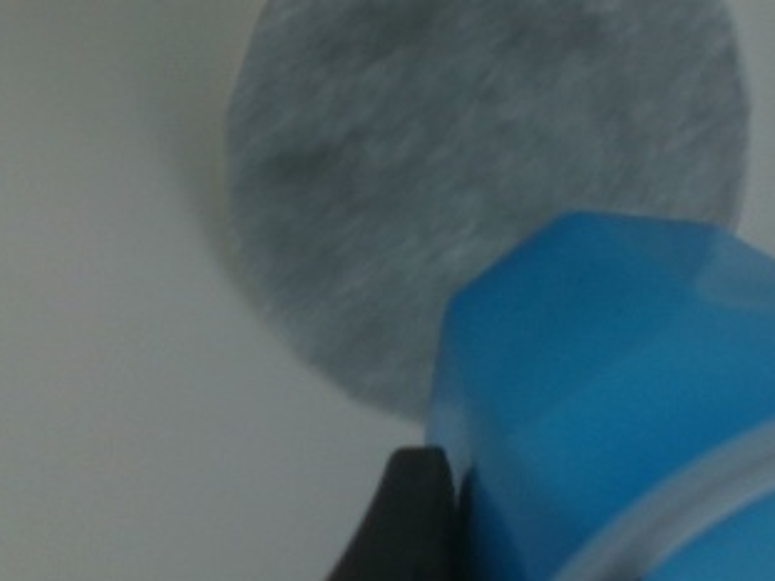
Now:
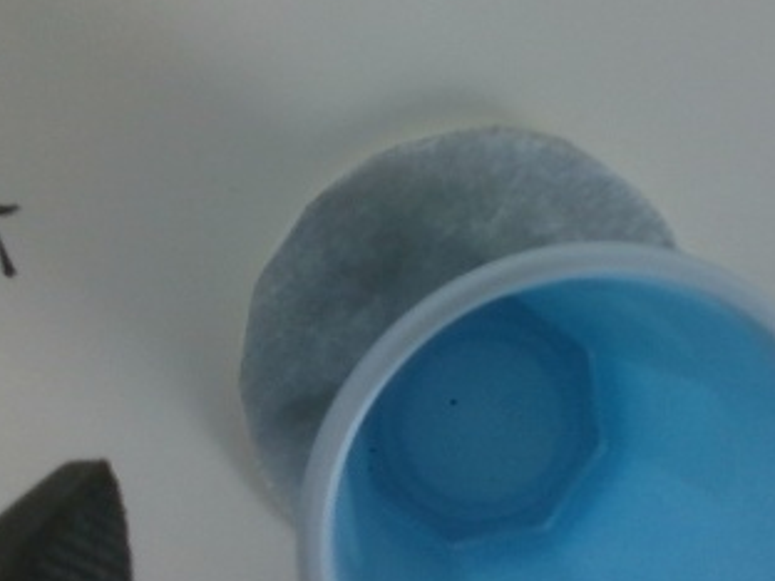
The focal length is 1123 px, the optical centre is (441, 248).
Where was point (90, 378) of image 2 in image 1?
[53, 82]
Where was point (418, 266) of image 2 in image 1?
[453, 20]
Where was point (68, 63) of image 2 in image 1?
out of view
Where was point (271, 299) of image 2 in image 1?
[279, 27]
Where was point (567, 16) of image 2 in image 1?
out of view
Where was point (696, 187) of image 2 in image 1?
out of view
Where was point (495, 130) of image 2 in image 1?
out of view
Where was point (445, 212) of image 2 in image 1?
out of view
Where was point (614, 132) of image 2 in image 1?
out of view
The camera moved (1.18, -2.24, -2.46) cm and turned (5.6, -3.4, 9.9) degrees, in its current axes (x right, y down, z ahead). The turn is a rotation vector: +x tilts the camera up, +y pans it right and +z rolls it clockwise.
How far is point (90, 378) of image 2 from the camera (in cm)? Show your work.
Same point in image 1: (53, 82)
Lens distortion: small
Corrected for the turn = (53, 82) rotated by (-5.6, 3.4, -9.9) degrees = (116, 256)
Parallax in y = 256 - 378 = -122 px
Pixels from centre = 256 - 248 = 8 px
Depth = (focal length * move down - pixels from centre * move ahead) / parallax = (1123 * (-2.24) - 8 * (-2.46)) / (-122) = (-2515.52 - (-19.68)) / (-122) = -2495.84 / (-122) = 20.5 cm
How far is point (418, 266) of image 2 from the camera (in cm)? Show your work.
Same point in image 1: (453, 20)
Lens distortion: small
Corrected for the turn = (453, 20) rotated by (-5.6, 3.4, -9.9) degrees = (489, 127)
Parallax in y = 127 - 266 = -139 px
Pixels from centre = 127 - 248 = -121 px
Depth = (focal length * move down - pixels from centre * move ahead) / parallax = (1123 * (-2.24) - (-121) * (-2.46)) / (-139) = (-2515.52 - 297.66) / (-139) = -2813.18 / (-139) = 20.2 cm
